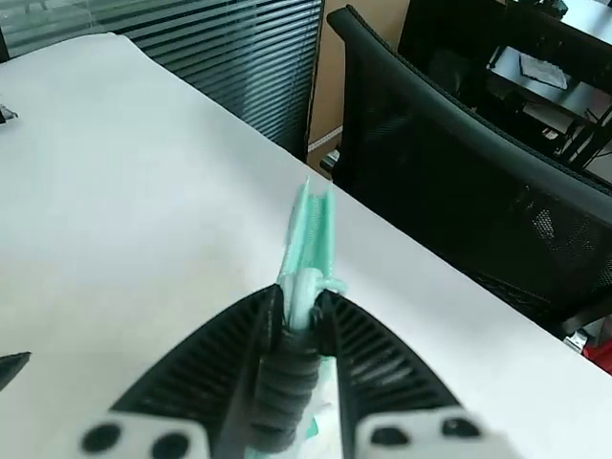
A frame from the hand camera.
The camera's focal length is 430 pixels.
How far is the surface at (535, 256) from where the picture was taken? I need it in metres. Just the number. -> 0.54
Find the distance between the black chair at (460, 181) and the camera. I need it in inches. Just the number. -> 21
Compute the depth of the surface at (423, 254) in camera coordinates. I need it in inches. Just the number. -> 20
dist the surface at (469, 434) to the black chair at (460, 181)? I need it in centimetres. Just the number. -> 49
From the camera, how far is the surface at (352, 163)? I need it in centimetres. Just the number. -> 68
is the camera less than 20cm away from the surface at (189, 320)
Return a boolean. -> false
